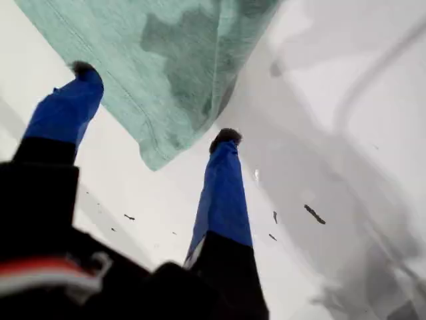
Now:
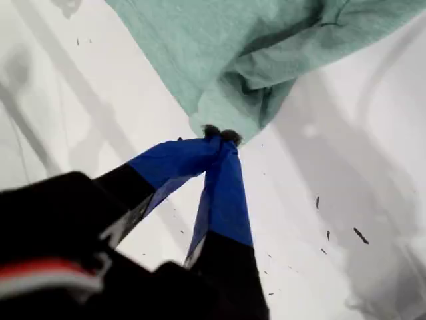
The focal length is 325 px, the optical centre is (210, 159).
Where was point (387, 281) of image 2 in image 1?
[352, 268]
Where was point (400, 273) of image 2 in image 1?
[368, 258]
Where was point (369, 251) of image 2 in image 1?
[326, 234]
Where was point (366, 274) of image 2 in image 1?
[326, 261]
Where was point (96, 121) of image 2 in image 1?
out of view
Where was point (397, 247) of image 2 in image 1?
[360, 226]
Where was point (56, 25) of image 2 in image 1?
out of view
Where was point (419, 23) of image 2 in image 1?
out of view
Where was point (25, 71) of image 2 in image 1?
out of view
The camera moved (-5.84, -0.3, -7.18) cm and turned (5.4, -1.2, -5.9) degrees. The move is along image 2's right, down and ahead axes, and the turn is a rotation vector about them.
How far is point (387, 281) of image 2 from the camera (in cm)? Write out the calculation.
Same point in image 1: (352, 268)
Lens distortion: small
With the camera's turn undone = (352, 268) rotated by (-5.4, 1.2, 5.9) degrees = (352, 320)
Disparity in y = 320 − 281 = 39 px
Pixels from centre = 320 − 159 = 161 px
Depth = (focal length × move down − pixels from centre × move ahead) ÷ disparity = (325 × (-0.3) − 161 × (-7.18)) ÷ 39 = (-97.5 − (-1155.98)) ÷ 39 = 1058.48 ÷ 39 = 27.1 cm
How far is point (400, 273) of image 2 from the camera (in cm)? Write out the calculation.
Same point in image 1: (368, 258)
Lens distortion: small
With the camera's turn undone = (368, 258) rotated by (-5.4, 1.2, 5.9) degrees = (369, 311)
Disparity in y = 311 − 273 = 38 px
Pixels from centre = 311 − 159 = 152 px
Depth = (focal length × move down − pixels from centre × move ahead) ÷ disparity = (325 × (-0.3) − 152 × (-7.18)) ÷ 38 = (-97.5 − (-1091.36)) ÷ 38 = 993.86 ÷ 38 = 26.2 cm
